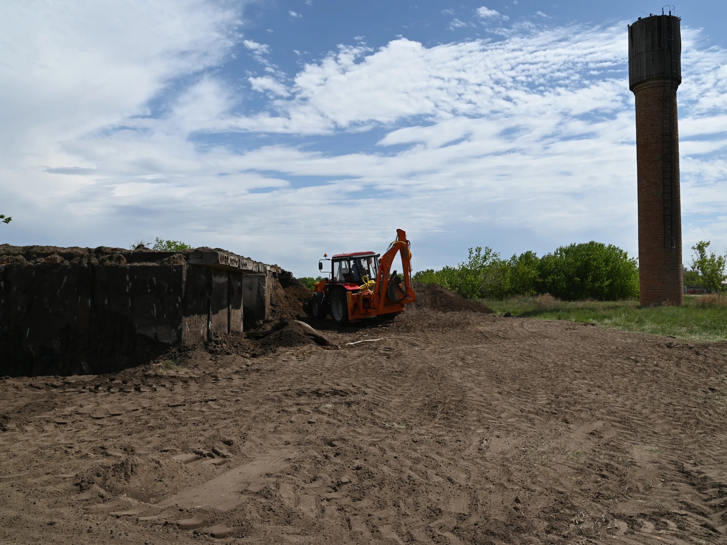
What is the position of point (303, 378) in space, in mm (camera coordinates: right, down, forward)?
(-1023, 1809, 9794)

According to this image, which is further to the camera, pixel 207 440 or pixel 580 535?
pixel 207 440

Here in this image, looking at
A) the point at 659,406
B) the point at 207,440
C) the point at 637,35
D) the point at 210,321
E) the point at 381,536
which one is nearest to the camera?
the point at 381,536

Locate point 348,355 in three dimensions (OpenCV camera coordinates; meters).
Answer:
(-0.32, 1.78, 12.36)

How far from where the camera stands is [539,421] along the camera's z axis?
746 centimetres

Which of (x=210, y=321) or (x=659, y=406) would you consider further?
(x=210, y=321)

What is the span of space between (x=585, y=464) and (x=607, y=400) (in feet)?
10.6

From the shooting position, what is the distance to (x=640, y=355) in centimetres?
1238

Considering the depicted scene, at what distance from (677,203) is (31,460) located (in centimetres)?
2787

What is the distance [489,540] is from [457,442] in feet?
7.66

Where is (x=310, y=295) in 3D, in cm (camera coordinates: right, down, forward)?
(-213, 93, 2320)

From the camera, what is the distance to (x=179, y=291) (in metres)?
10.7

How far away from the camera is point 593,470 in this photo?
5.64 meters

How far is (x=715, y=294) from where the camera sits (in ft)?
92.1

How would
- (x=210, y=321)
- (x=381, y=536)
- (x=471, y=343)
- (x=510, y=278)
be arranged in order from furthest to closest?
(x=510, y=278), (x=471, y=343), (x=210, y=321), (x=381, y=536)

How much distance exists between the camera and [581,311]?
85.0ft

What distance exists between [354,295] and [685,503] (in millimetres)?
13609

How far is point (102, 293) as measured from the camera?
35.1ft

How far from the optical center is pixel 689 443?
6.64 meters

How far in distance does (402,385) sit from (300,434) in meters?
3.19

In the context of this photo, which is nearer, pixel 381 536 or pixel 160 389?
pixel 381 536

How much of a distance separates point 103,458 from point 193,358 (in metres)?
5.02

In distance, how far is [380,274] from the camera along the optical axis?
1779 cm
